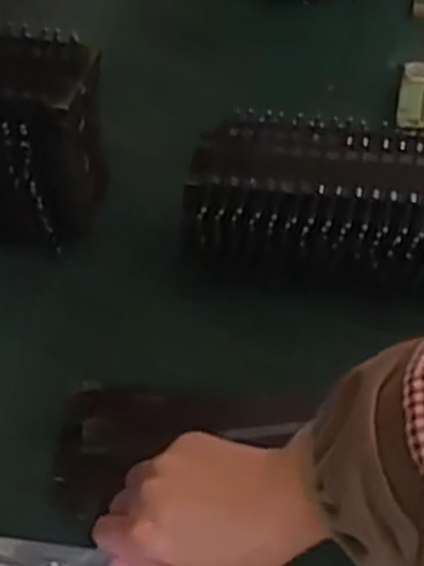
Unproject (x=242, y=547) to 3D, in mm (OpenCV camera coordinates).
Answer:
(15, 129, 416)

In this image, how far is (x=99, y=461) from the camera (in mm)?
535

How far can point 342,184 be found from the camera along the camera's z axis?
58.7 cm

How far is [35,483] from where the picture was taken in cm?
54.2

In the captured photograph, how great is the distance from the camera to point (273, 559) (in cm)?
41.5

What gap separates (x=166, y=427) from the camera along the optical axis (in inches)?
21.75

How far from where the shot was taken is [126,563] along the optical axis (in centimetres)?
45.3

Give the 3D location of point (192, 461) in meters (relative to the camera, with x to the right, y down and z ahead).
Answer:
(-0.010, 0.091, 0.440)

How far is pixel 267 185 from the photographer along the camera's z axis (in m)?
0.581

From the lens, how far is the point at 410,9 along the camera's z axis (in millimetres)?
796

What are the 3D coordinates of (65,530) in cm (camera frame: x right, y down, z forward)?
(-8.8, 14.9, 51.9)

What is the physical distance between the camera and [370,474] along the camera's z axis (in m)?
0.382

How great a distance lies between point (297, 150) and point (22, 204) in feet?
0.645
